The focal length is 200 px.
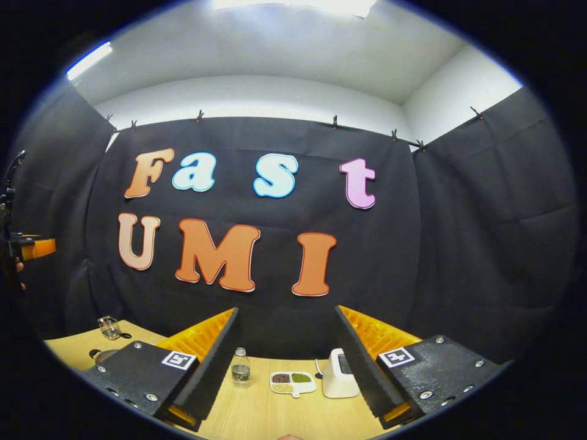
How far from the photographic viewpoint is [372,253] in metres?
0.719

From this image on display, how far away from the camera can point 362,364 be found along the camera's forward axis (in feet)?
0.213

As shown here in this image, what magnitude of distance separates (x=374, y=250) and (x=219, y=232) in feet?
1.972

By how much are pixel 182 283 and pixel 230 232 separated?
12.11 inches

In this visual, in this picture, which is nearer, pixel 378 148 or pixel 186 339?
pixel 186 339

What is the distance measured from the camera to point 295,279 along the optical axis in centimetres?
67.4

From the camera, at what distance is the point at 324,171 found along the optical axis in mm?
769

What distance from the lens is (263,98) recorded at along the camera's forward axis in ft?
4.328

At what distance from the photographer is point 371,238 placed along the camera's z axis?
0.729 meters

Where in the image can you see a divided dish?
[293, 382]

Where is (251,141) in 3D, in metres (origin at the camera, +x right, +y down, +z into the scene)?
(-0.174, -0.374, 0.745)

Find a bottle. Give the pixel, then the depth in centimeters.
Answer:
(240, 368), 36.7 centimeters

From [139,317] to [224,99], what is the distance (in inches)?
71.09

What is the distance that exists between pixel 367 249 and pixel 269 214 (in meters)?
0.407

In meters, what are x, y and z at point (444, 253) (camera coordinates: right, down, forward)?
(0.620, 0.151, 0.610)

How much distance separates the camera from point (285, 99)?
1.347 meters

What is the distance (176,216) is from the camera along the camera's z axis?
661 mm

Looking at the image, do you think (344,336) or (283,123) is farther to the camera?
(283,123)

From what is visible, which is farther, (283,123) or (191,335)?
(283,123)
